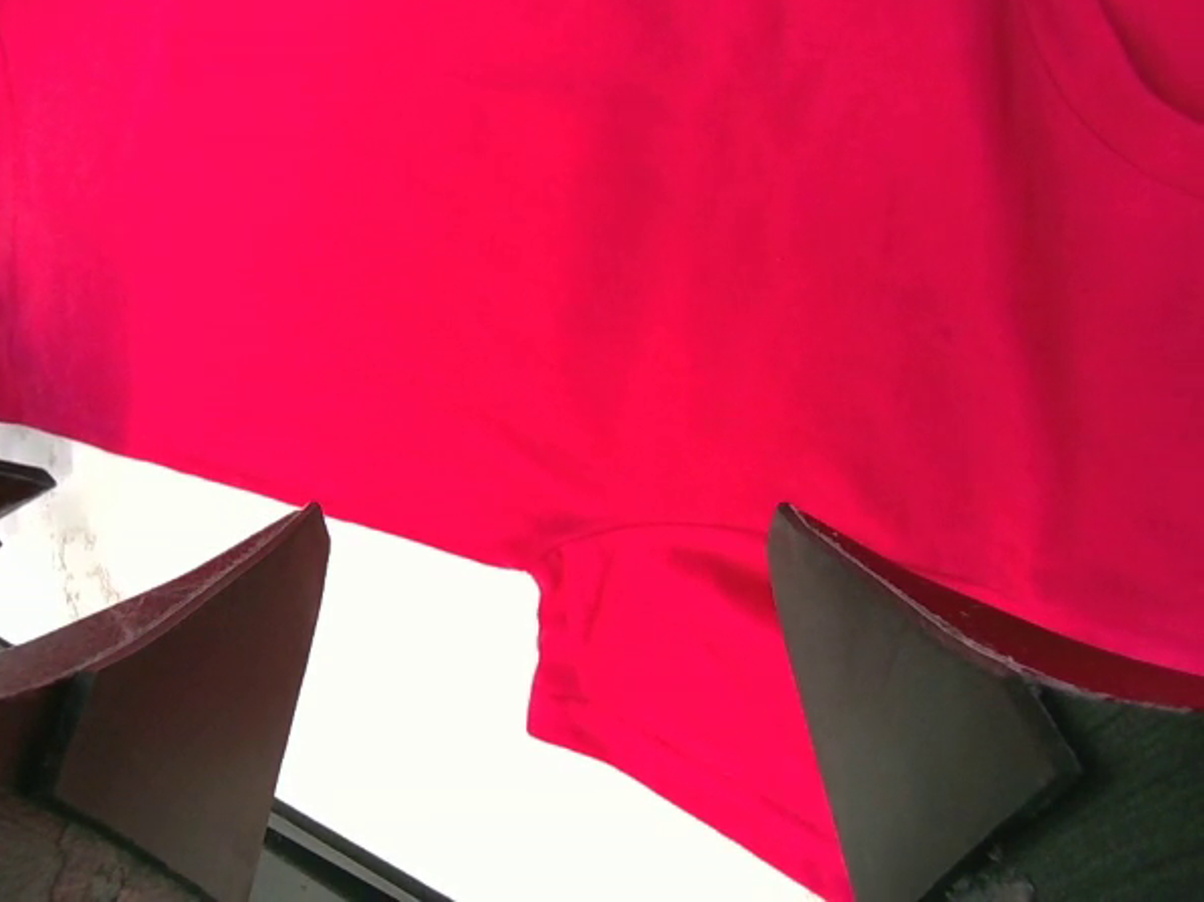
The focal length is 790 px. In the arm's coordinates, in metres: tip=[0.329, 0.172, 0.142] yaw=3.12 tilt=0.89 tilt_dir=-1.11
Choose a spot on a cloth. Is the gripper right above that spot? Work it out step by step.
Cloth: pixel (551, 255)
Where the gripper would land: (737, 445)
Offset right in the picture: about -0.067 m
Offset up in the picture: about 0.064 m
Picture right, in the arm's axes = (cos(yaw), sin(yaw)) = (cos(3.12), sin(3.12)) = (-1.000, 0.022)
Picture up, in the arm's axes = (-sin(yaw), cos(yaw)) = (-0.022, -1.000)
Move = offset right * picture right + offset up * picture up = -0.067 * (-1.000, 0.022) + 0.064 * (-0.022, -1.000) = (0.066, -0.065) m
New position = tip + move = (0.329, 0.172) + (0.066, -0.065) = (0.395, 0.107) m
Distance to move = sqrt(0.066^2 + (-0.065)^2) = 0.093 m
Lined up (within 0.02 m)? 0.093 >= 0.02, so no
